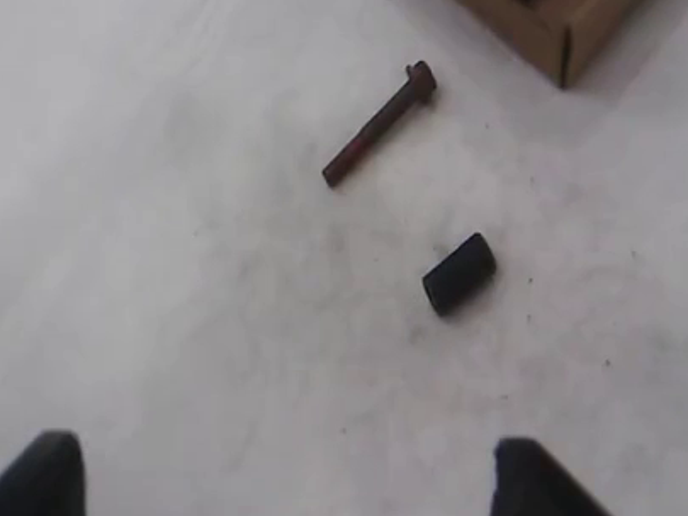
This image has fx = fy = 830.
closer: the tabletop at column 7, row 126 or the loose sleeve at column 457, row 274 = loose sleeve
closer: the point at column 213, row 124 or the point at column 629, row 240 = point at column 629, row 240
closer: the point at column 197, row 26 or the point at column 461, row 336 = point at column 461, row 336
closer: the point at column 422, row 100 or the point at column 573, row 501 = point at column 573, row 501
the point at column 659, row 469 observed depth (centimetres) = 33.0
